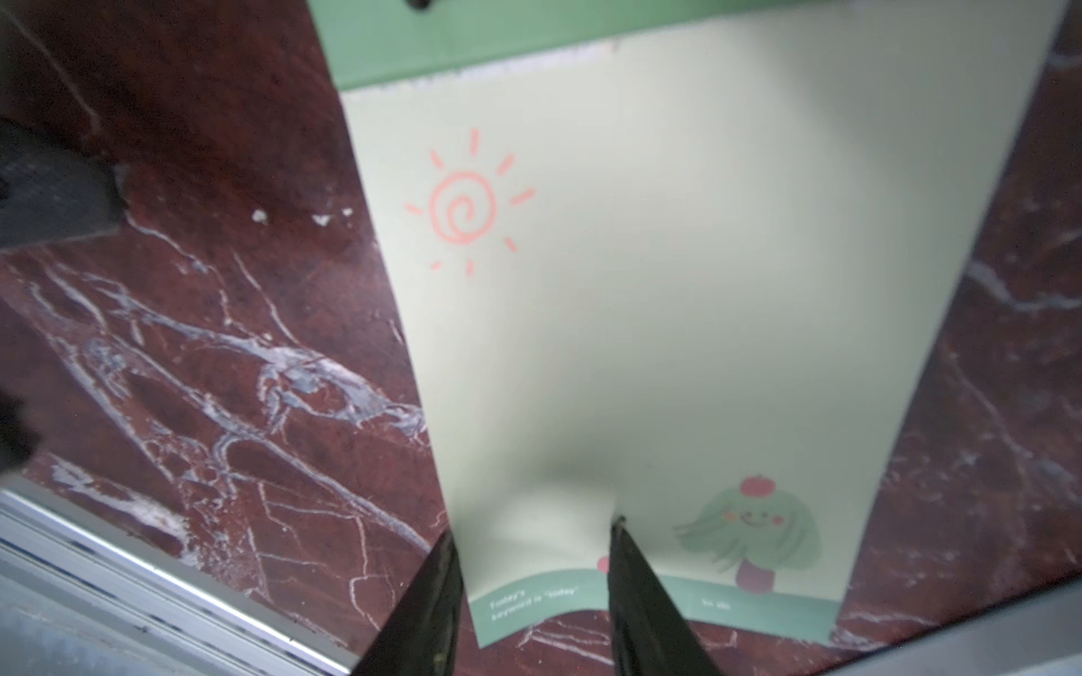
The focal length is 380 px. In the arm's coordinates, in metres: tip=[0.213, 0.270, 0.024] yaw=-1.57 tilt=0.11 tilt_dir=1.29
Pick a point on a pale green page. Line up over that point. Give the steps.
Pale green page: at (790, 137)
Going straight down, the gripper lands at: (535, 540)
Gap right in the image ≈ 0.039 m
Gap up in the image ≈ 0.087 m
Image right, in the arm's axes = (cos(yaw), sin(yaw)) = (cos(-1.57), sin(-1.57)) = (0.001, -1.000)
Image up, in the arm's axes = (-sin(yaw), cos(yaw)) = (1.000, 0.001)
Move = gap right × image right + gap up × image up = 0.039 × (0.001, -1.000) + 0.087 × (1.000, 0.001) = (0.087, -0.039) m
Target = tip + move = (0.213, 0.270) + (0.087, -0.039) = (0.300, 0.231) m
Length of the move = √(0.087² + (-0.039)²) = 0.095 m
Lined up before moving (within 0.02 m)? 0.095 ≥ 0.02, so no
